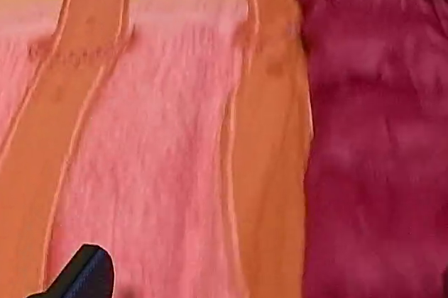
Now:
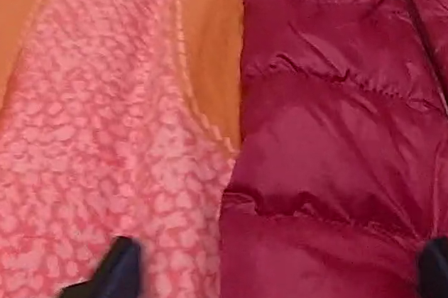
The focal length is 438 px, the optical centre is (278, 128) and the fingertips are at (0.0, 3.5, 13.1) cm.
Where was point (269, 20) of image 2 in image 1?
[335, 208]
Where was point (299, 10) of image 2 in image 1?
[370, 192]
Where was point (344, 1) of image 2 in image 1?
[420, 175]
